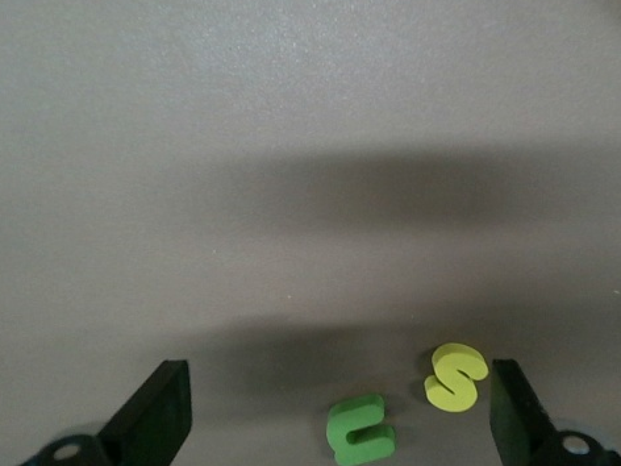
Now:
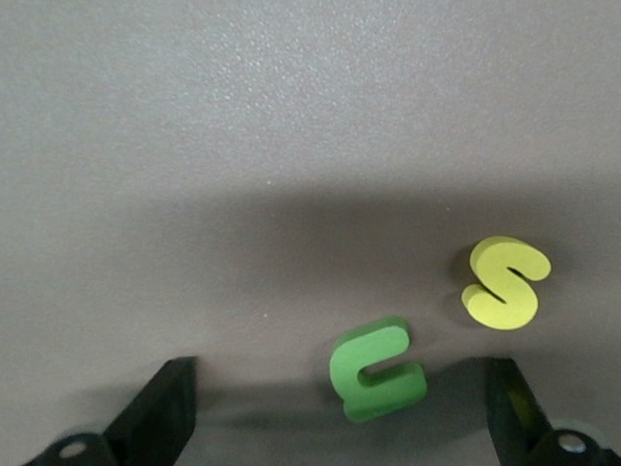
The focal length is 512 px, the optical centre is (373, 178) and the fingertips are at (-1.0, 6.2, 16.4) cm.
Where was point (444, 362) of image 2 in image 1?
[408, 429]
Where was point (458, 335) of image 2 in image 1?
[418, 412]
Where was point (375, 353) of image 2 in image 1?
[360, 422]
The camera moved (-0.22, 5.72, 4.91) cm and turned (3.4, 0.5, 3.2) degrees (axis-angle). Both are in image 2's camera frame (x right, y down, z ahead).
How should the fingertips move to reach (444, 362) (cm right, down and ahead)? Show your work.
In image 1: (408, 429)
Lens distortion: small
Corrected for the turn = (408, 429) rotated by (-3.4, -0.5, -3.2) degrees = (420, 465)
Shift in y = 465 − 362 = 103 px
Pixels from centre = 465 − 178 = 287 px
Depth = (focal length × move down − pixels from centre × move ahead) ÷ shift = (512 × 5.72 − 287 × 4.91) ÷ 103 = (2928.64 − 1409.17) ÷ 103 = 1519.47 ÷ 103 = 14.8 cm
Right of the camera = (x − centre x) × depth ÷ focal length = (444 − 373) × 14.8 ÷ 512 = 2.1 cm
Down from the camera = (y − centre y) × depth ÷ focal length = (362 − 178) × 14.8 ÷ 512 = 5.3 cm
From the fingertips = (right, down, depth) − fingertips = (2.1, 5.3, 14.8) − (-1.0, 6.2, 16.4) = (3.1, -0.9, -1.6) cm
Is that point where the fingertips would close? maybe
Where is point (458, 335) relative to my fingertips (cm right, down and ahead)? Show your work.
In image 1: (418, 412)
Lens distortion: small
Corrected for the turn = (418, 412) rotated by (-3.4, -0.5, -3.2) degrees = (429, 447)
Shift in y = 447 − 335 = 112 px
Pixels from centre = 447 − 178 = 269 px
Depth = (focal length × move down − pixels from centre × move ahead) ÷ shift = (512 × 5.72 − 269 × 4.91) ÷ 112 = (2928.64 − 1320.79) ÷ 112 = 1607.85 ÷ 112 = 14.4 cm
Right of the camera = (x − centre x) × depth ÷ focal length = (458 − 373) × 14.4 ÷ 512 = 2.4 cm
Down from the camera = (y − centre y) × depth ÷ focal length = (335 − 178) × 14.4 ÷ 512 = 4.4 cm
From the fingertips = (right, down, depth) − fingertips = (2.4, 4.4, 14.4) − (-1.0, 6.2, 16.4) = (3.4, -1.8, -2.0) cm
Is that point where the fingertips would close? no
